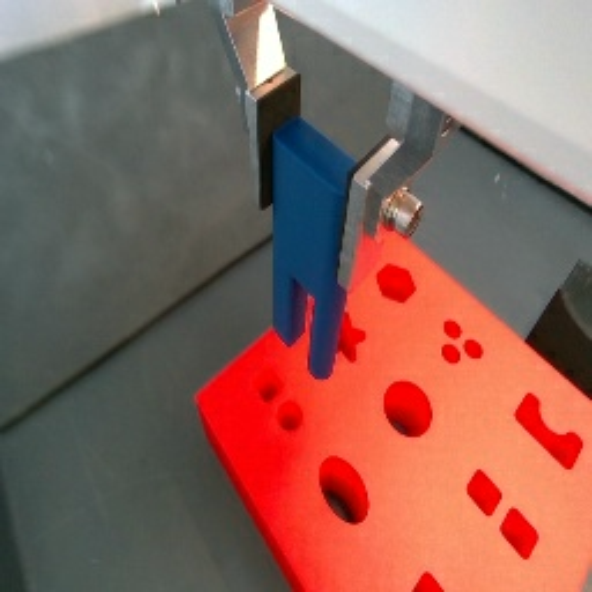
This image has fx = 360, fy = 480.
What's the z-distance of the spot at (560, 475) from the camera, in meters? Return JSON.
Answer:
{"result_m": 0.24}
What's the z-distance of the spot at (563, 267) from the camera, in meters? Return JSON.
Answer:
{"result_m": 0.41}
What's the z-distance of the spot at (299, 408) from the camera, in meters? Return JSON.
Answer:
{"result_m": 0.27}
